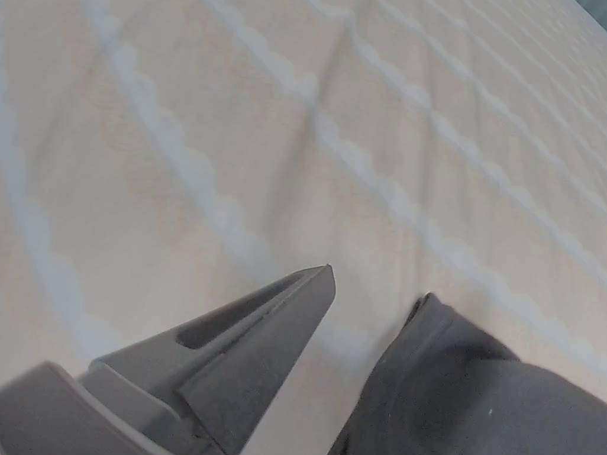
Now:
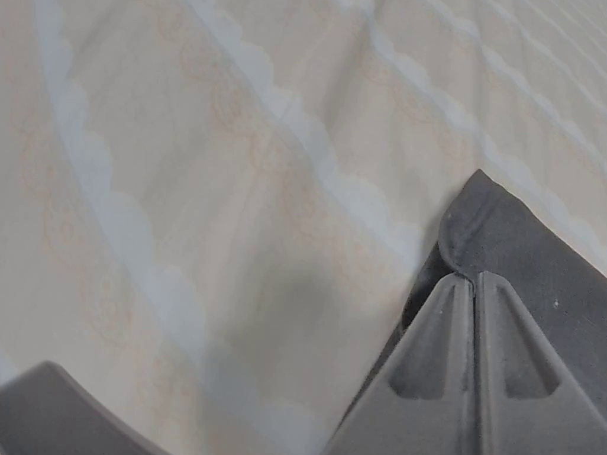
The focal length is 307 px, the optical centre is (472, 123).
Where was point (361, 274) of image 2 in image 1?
[309, 374]
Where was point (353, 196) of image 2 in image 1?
hidden
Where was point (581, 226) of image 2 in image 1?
[523, 302]
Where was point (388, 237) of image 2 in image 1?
[332, 339]
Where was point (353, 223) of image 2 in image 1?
hidden
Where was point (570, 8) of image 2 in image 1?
[534, 47]
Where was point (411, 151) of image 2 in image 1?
[352, 250]
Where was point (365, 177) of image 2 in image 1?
hidden
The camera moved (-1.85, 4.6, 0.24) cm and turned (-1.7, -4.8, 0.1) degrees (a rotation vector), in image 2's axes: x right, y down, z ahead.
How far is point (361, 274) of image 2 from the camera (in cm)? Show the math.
Match in image 1: (309, 374)
Lens distortion: too large to triangulate
Estimated depth ~ 10.0 cm
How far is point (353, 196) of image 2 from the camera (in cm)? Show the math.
Match in image 1: hidden, so can't triangulate
Estimated depth ~ 11.6 cm
